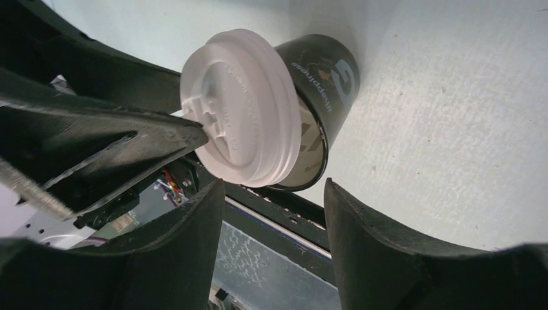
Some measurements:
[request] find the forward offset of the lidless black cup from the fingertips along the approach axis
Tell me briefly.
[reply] 2.6 inches from the fingertips.
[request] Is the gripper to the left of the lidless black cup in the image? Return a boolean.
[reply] true
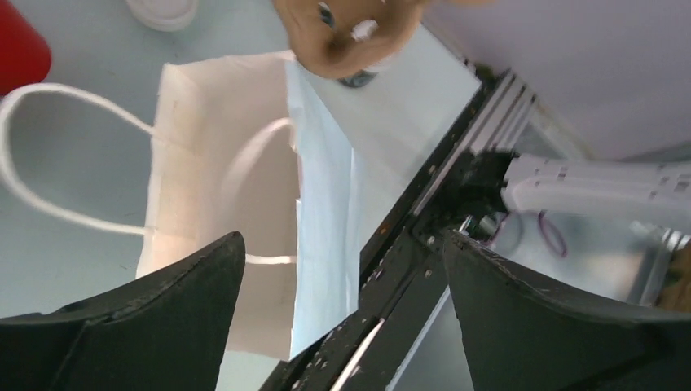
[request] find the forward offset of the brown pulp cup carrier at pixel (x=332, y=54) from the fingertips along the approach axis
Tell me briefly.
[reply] 7.1 inches from the fingertips.
